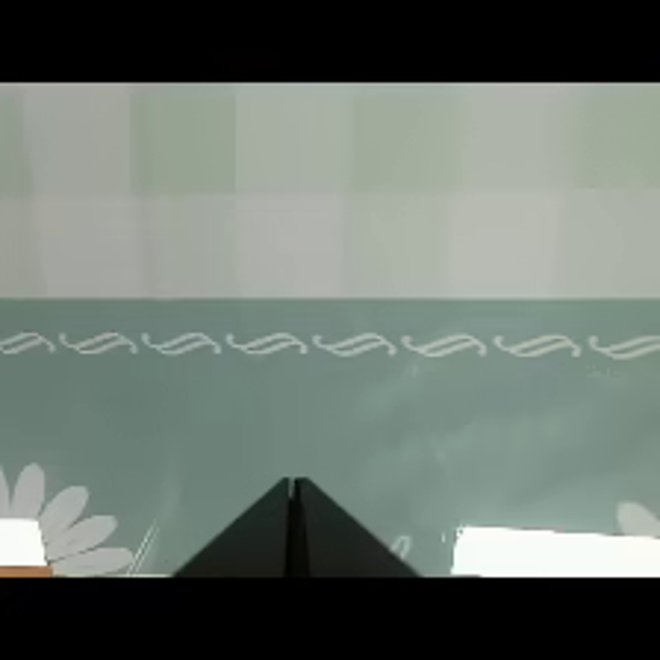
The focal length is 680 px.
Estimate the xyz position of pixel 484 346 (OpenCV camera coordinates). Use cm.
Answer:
(7.8, -0.8, 26.7)

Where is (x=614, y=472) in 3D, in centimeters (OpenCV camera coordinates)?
(13.6, 4.4, 28.1)

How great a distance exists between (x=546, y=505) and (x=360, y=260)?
5.22 inches

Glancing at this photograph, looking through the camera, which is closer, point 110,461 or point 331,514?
point 331,514

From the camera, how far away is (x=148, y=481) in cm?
31.0

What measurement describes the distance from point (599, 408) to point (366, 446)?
0.095 metres

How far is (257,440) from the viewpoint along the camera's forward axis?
29.6 centimetres

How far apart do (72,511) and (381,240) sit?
19.2cm

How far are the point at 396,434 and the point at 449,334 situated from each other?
0.161ft

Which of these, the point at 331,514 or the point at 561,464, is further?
the point at 561,464

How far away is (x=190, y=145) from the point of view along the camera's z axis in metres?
0.254

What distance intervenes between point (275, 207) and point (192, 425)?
0.335 ft

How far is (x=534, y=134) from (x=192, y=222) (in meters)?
0.130

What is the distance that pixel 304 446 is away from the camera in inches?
11.59

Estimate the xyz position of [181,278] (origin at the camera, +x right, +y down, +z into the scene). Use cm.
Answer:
(-4.3, -3.6, 27.4)

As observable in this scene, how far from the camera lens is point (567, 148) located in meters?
0.241

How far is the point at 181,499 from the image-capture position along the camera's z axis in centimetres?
31.2

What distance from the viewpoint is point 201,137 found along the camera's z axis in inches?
9.93

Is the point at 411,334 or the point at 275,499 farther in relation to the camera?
the point at 411,334

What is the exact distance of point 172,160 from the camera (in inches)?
10.11

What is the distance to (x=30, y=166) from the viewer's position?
262 mm
